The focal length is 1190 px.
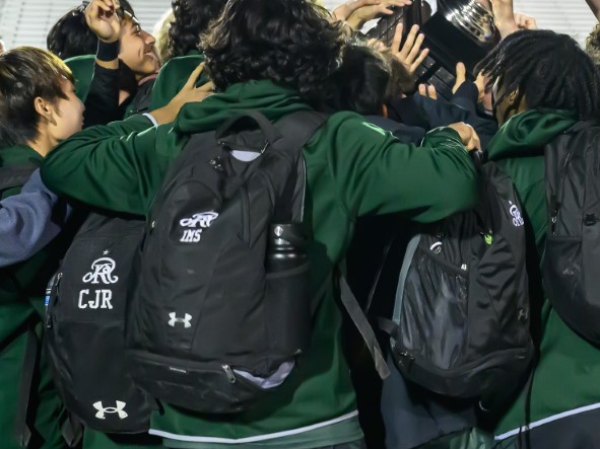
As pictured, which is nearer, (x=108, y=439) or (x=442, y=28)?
(x=108, y=439)

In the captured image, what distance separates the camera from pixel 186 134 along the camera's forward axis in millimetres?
2575

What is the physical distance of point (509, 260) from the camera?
2.62 m

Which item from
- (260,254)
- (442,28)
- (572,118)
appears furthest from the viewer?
(442,28)

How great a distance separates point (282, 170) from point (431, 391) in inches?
28.1

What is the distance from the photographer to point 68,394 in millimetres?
2738

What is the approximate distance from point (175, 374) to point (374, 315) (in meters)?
0.65

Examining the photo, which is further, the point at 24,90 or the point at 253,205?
the point at 24,90

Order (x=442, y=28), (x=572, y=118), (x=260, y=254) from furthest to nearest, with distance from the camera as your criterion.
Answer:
(x=442, y=28)
(x=572, y=118)
(x=260, y=254)

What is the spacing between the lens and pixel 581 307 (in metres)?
2.65

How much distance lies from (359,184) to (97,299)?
65cm

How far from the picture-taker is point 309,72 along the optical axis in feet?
8.39

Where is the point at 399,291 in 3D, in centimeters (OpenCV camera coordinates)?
(22, 15, 268)

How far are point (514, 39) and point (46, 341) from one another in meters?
1.35

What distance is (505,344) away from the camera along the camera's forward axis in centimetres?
261

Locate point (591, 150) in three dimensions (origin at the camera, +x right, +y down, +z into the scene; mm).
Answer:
(675, -172, 2722)

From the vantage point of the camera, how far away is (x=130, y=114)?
11.3ft

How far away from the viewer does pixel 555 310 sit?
9.18ft

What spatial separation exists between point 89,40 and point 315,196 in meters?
2.26

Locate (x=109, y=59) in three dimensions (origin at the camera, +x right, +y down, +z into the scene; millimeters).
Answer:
(-596, -518, 3772)

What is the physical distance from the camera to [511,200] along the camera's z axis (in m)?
2.71

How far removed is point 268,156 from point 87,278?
21.7 inches
